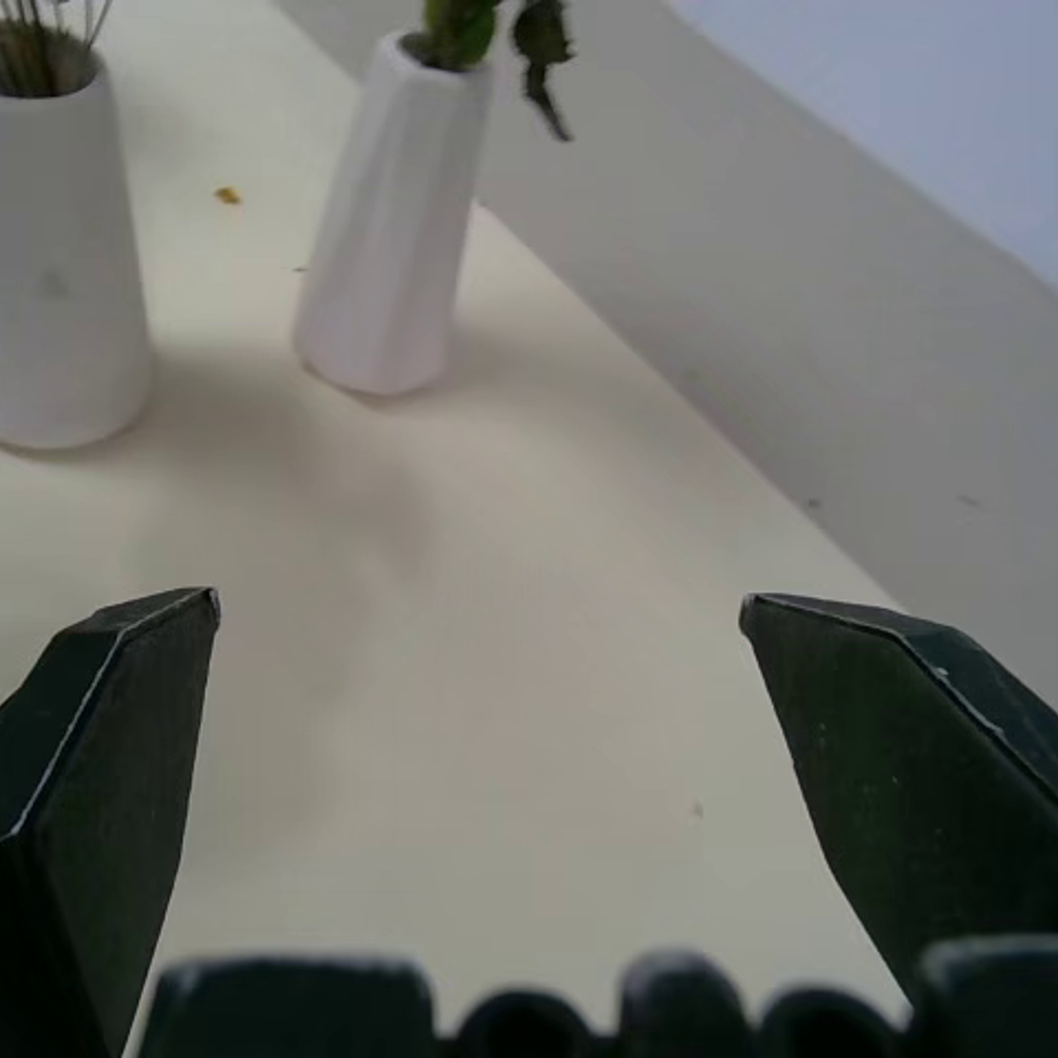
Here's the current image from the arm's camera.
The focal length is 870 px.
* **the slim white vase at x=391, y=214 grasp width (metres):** 0.06
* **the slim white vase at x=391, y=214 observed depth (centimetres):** 36
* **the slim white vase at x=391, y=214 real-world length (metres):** 0.15
